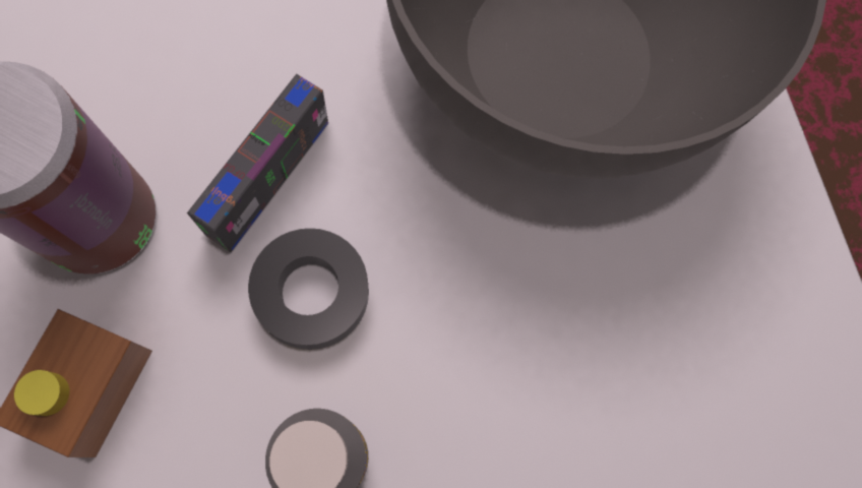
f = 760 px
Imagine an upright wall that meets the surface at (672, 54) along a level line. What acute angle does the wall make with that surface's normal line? 42 degrees
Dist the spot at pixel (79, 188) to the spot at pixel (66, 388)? 10 cm
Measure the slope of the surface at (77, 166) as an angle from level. 90 degrees
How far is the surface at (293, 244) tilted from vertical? 90 degrees
